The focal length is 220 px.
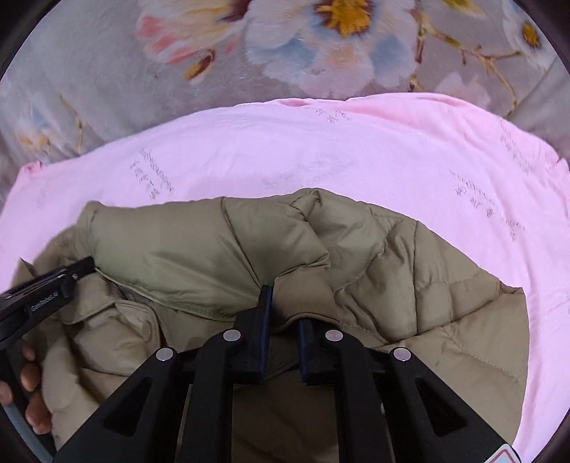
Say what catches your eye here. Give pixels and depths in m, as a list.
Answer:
- pink sheet [320,153]: 0.191 m

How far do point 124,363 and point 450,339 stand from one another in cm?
19.4

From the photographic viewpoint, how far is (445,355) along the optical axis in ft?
0.294

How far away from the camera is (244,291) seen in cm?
11.1

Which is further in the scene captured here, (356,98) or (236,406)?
(356,98)

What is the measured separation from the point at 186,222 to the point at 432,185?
20.2 cm

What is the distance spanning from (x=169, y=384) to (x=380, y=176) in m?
0.197

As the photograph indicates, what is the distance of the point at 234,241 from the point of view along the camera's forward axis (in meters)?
0.110

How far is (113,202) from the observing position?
18.9 cm

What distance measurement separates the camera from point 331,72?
22.2 cm

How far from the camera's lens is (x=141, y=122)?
0.873ft

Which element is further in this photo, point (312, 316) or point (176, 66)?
point (176, 66)

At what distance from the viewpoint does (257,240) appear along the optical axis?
0.109 meters

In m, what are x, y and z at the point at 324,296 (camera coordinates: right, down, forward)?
(0.016, 0.025, 0.095)

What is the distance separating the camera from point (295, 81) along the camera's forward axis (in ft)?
0.782

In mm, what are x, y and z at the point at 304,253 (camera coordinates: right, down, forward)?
(8, 6, 105)

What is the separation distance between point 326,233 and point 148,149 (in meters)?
0.237

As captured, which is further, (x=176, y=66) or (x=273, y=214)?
(x=176, y=66)
